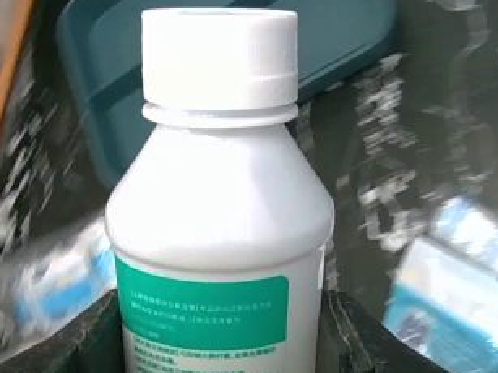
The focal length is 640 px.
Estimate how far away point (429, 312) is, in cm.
33.1
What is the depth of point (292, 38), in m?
0.114
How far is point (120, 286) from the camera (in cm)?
12.5
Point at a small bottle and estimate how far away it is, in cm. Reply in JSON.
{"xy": [218, 216], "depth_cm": 11.0}
